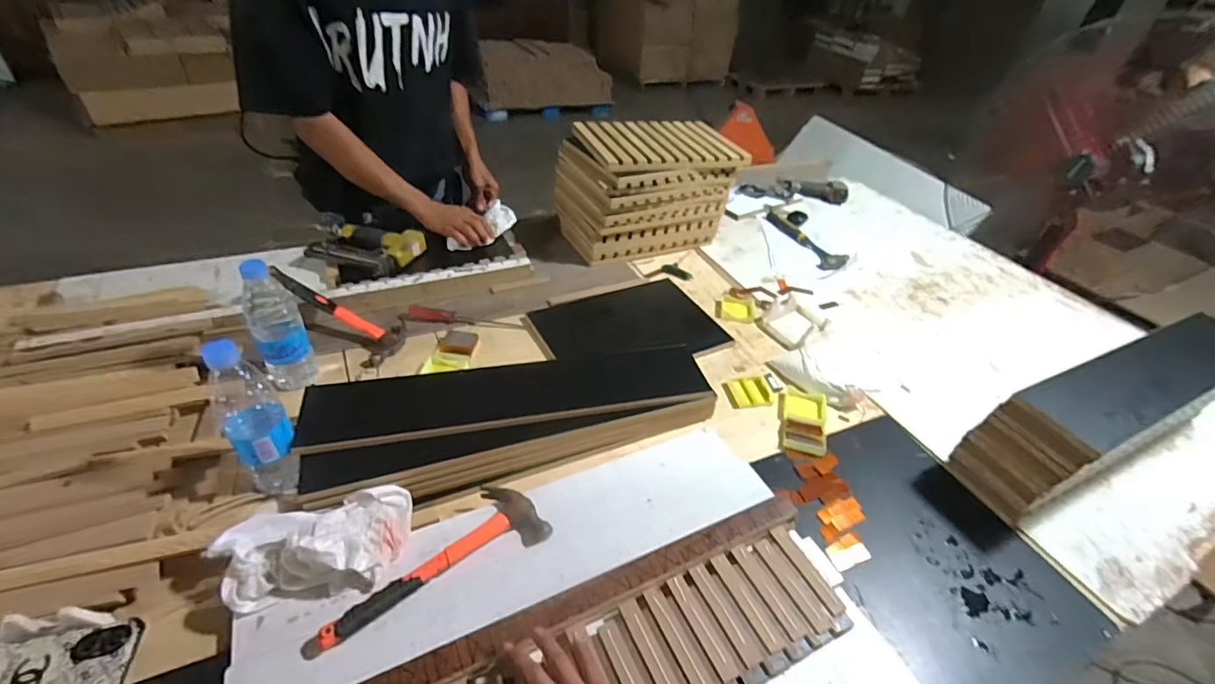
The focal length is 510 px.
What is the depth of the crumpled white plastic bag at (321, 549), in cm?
56.3
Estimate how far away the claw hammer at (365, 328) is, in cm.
88.3
